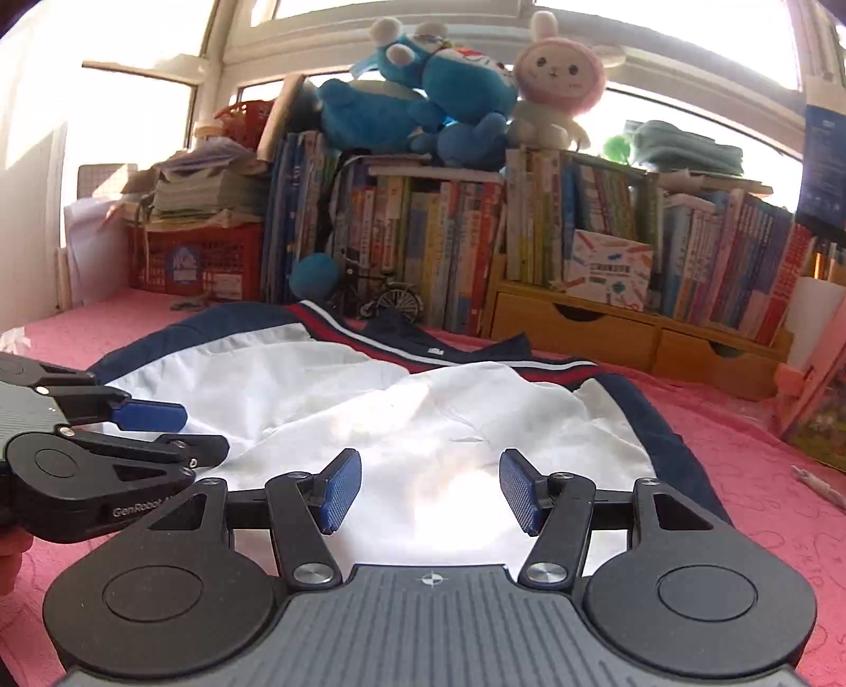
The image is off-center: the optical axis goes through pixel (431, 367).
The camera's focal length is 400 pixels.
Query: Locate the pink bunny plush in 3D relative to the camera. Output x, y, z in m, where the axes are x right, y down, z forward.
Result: (0.204, -0.462, 0.484)
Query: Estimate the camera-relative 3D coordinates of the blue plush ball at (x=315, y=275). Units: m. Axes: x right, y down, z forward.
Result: (-0.171, -0.131, 0.557)
